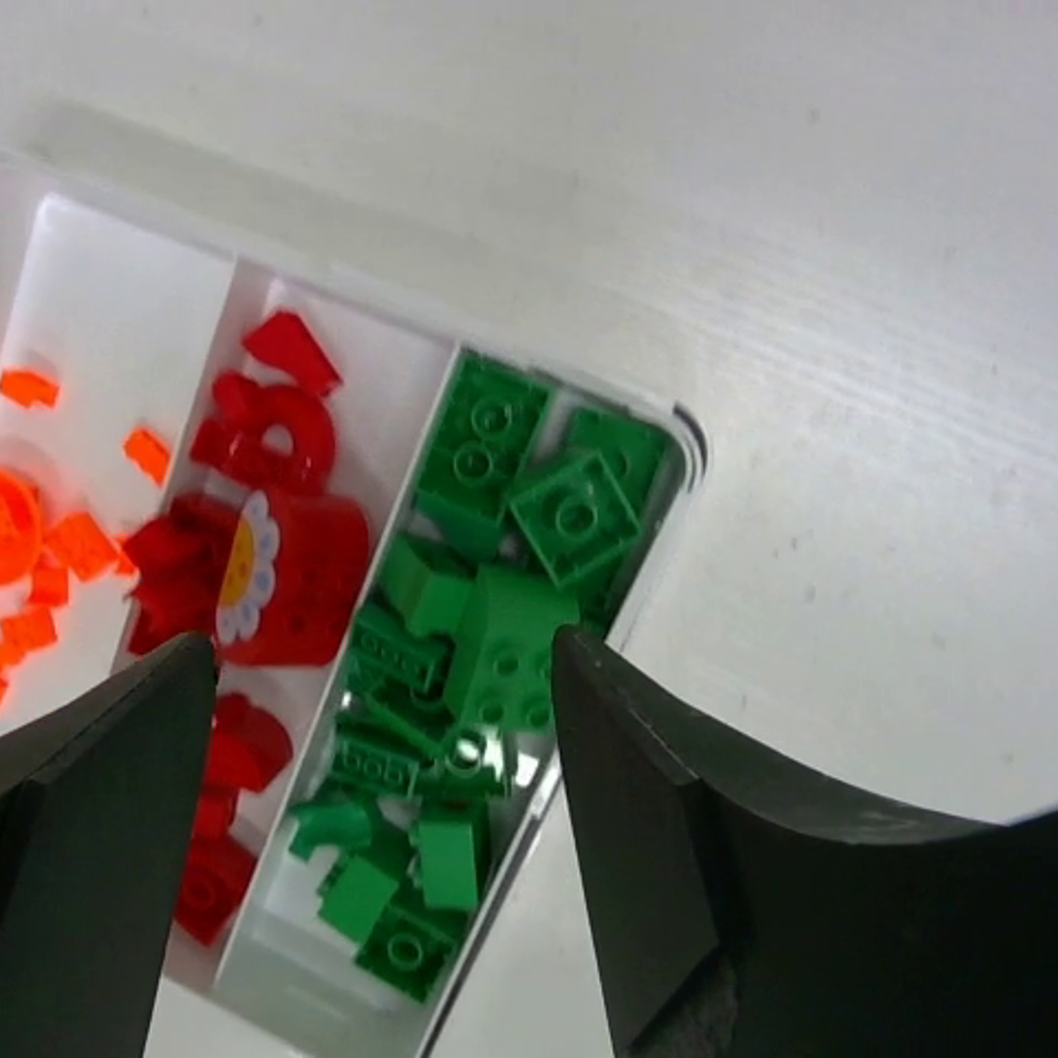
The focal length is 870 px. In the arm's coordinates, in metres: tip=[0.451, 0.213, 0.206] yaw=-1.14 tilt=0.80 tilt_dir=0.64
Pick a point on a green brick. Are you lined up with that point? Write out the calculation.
Green brick: pixel (576, 519)
Going straight down, the gripper lands at: (488, 551)
Gap right in the image ≈ 0.029 m
Gap up in the image ≈ 0.012 m
Image right, in the arm's axes = (cos(yaw), sin(yaw)) = (cos(-1.14), sin(-1.14)) = (0.418, -0.909)
Image up, in the arm's axes = (-sin(yaw), cos(yaw)) = (0.909, 0.418)
Move = gap right × image right + gap up × image up = 0.029 × (0.418, -0.909) + 0.012 × (0.909, 0.418) = (0.023, -0.021) m
Goal = tip + move = (0.451, 0.213) + (0.023, -0.021) = (0.474, 0.192) m
Distance to move = √(0.023² + (-0.021)²) = 0.031 m
Lined up (within 0.02 m)? 0.031 ≥ 0.02, so no
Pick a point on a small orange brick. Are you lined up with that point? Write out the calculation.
Small orange brick: pixel (78, 541)
Going straight down, the gripper lands at: (488, 551)
Gap right in the image ≈ -0.161 m
Gap up in the image ≈ 0.000 m
Image right, in the arm's axes = (cos(yaw), sin(yaw)) = (cos(-1.14), sin(-1.14)) = (0.418, -0.909)
Image up, in the arm's axes = (-sin(yaw), cos(yaw)) = (0.909, 0.418)
Move = gap right × image right + gap up × image up = -0.161 × (0.418, -0.909) + 0.000 × (0.909, 0.418) = (-0.067, 0.146) m
Goal = tip + move = (0.451, 0.213) + (-0.067, 0.146) = (0.384, 0.359) m
Distance to move = √((-0.067)² + 0.146²) = 0.161 m
Lined up (within 0.02 m)? 0.161 ≥ 0.02, so no
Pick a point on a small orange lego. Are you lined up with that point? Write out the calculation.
Small orange lego: pixel (146, 446)
Going straight down, the gripper lands at: (488, 551)
Gap right in the image ≈ -0.132 m
Gap up in the image ≈ 0.035 m
Image right, in the arm's axes = (cos(yaw), sin(yaw)) = (cos(-1.14), sin(-1.14)) = (0.418, -0.909)
Image up, in the arm's axes = (-sin(yaw), cos(yaw)) = (0.909, 0.418)
Move = gap right × image right + gap up × image up = -0.132 × (0.418, -0.909) + 0.035 × (0.909, 0.418) = (-0.023, 0.135) m
Goal = tip + move = (0.451, 0.213) + (-0.023, 0.135) = (0.428, 0.348) m
Distance to move = √((-0.023)² + 0.135²) = 0.137 m
Lined up (within 0.02 m)? 0.137 ≥ 0.02, so no
